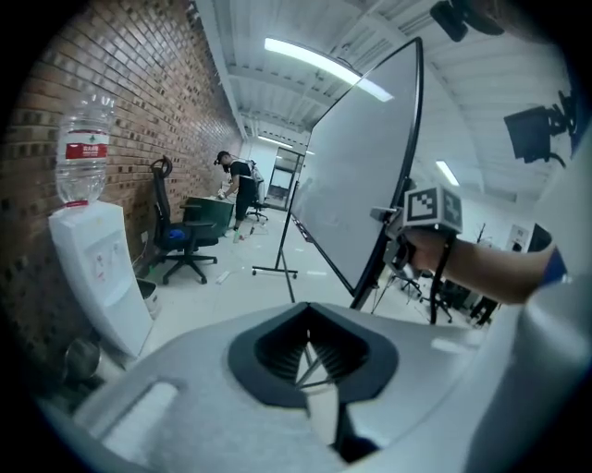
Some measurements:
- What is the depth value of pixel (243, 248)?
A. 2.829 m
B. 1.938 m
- B
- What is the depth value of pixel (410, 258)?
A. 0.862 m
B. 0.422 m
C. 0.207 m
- C
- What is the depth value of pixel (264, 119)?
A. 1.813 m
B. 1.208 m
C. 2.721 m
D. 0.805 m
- C
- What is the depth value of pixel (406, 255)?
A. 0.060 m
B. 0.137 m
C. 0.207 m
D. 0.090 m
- C
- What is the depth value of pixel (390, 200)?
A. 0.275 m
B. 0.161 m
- A
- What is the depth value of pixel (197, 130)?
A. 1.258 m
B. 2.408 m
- A
